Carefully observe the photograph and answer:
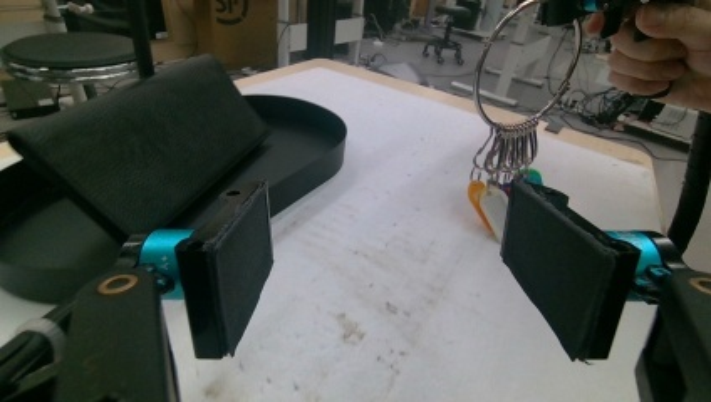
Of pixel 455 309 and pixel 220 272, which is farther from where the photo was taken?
pixel 455 309

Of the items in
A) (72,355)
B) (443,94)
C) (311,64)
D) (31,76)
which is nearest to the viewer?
(72,355)

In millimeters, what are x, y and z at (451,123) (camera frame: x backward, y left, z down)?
(-484, -128, -103)

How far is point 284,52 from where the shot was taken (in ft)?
7.079

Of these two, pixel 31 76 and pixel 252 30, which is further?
pixel 252 30

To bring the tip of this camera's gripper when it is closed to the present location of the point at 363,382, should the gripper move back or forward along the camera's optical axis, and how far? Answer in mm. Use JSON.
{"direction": "forward", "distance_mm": 72}

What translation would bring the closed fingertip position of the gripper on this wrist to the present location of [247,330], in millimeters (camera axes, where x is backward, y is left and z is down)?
(-89, 70, 65)

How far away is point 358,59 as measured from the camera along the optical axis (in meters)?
2.745

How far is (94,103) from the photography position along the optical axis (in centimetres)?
23.8

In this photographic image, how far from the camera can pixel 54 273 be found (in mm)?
186

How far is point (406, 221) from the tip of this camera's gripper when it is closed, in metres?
0.187

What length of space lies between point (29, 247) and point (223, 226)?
0.242 metres

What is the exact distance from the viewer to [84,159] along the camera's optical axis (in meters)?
0.220

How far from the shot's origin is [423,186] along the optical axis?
0.345 metres

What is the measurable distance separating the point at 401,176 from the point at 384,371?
20.1 centimetres

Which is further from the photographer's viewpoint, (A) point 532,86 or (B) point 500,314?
(A) point 532,86

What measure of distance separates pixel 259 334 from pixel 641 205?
0.387 meters

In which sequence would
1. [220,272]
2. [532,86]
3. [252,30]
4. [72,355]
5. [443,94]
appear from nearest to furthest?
[72,355] → [220,272] → [443,94] → [252,30] → [532,86]

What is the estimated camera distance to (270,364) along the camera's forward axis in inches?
7.41

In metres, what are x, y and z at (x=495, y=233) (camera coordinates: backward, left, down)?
(-0.289, -0.111, 0.026)

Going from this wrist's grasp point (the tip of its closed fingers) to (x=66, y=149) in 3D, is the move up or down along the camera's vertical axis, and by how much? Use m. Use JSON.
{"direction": "up", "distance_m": 0.038}

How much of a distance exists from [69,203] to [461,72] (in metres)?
3.130

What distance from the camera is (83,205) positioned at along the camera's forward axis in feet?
0.722

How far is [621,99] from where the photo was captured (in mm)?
2509

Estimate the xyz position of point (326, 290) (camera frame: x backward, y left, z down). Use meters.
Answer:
(-0.231, 0.019, 0.057)

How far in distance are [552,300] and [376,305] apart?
0.152m

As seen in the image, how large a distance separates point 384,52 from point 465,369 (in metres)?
3.316
